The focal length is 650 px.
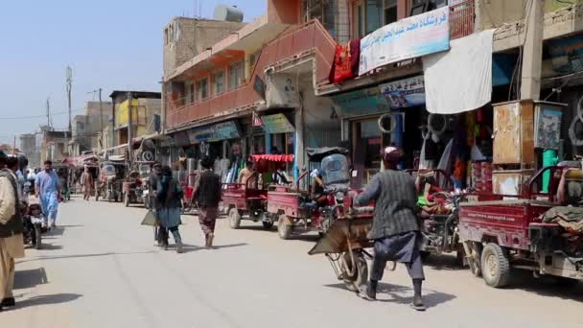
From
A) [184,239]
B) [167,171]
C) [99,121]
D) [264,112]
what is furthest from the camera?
[99,121]

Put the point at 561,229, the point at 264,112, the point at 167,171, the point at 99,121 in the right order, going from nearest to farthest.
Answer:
1. the point at 561,229
2. the point at 167,171
3. the point at 264,112
4. the point at 99,121

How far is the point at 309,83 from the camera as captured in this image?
24938 mm

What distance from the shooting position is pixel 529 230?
26.1 feet

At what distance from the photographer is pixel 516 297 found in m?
8.02

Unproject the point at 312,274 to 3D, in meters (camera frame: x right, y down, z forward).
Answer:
(0.31, 1.67, 9.77)

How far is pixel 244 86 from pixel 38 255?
16.8 meters

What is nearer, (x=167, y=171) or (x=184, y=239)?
(x=167, y=171)

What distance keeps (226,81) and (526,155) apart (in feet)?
80.9

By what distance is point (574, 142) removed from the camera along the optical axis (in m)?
12.6

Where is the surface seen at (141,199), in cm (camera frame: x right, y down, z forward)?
(-720, 168, 3108)

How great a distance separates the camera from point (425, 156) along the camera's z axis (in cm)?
1702

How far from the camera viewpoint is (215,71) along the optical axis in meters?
36.8

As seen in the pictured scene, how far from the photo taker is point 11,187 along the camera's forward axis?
24.5 ft

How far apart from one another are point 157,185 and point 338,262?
560 centimetres

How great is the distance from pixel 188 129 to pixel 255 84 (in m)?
12.9

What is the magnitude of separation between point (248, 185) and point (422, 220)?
8180mm

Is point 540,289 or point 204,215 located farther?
point 204,215

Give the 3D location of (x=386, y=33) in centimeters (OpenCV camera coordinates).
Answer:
(250, -342, 1694)

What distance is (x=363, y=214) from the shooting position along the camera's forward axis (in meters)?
8.61

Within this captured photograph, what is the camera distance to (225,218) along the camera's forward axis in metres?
23.3

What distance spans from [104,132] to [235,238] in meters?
56.8

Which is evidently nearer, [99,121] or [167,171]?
[167,171]
